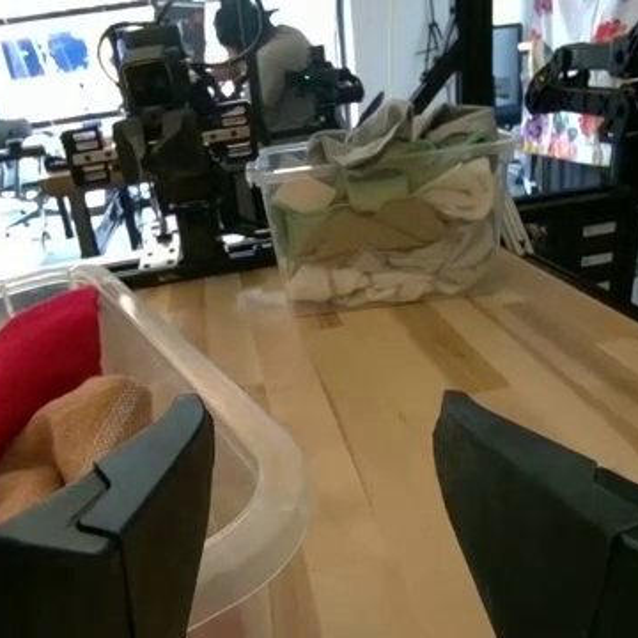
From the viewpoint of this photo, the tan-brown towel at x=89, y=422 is 9 inches away.
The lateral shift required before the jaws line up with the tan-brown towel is 3 inches to the left.
